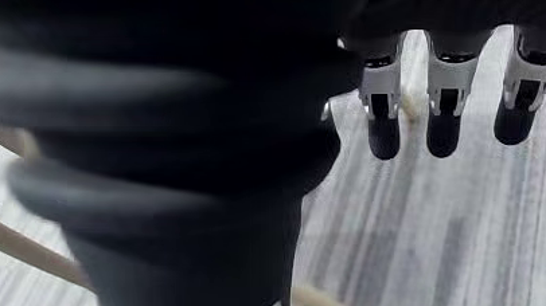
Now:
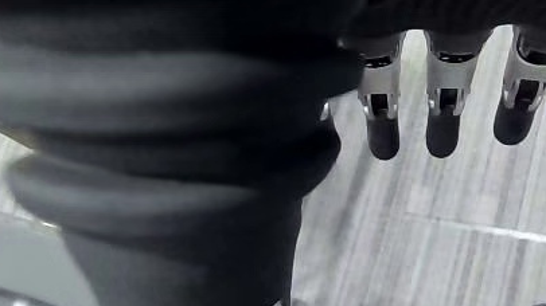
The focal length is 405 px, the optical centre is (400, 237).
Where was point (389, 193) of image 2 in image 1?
[498, 290]
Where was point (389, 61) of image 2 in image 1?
on the gripper
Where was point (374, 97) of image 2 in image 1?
on the gripper
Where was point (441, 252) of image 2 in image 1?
out of view
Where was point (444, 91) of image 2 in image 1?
on the gripper
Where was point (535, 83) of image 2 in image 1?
on the gripper
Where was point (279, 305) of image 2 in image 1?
on the gripper
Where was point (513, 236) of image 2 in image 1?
out of view
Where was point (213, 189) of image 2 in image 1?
on the gripper
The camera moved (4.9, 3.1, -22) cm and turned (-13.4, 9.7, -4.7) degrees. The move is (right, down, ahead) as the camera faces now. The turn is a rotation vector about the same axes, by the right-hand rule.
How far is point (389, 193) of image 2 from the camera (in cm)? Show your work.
In image 1: (498, 290)
Lens distortion: small
With the camera's turn undone = (498, 290) rotated by (13.4, -9.7, 4.7) degrees = (426, 199)
Disparity in x = 426 - 389 = 37 px
Pixels from centre = 426 - 400 = 26 px
Depth = (focal length × move right - pixels from centre × move ahead) / disparity = (405 × 4.9 - 26 × (-22)) / 37 = (1984.5 - (-572)) / 37 = 2556.5 / 37 = 69.1 cm
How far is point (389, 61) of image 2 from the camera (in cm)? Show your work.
In image 1: it moves with the camera, so can't triangulate
Depth by eye ≈ 12.5 cm
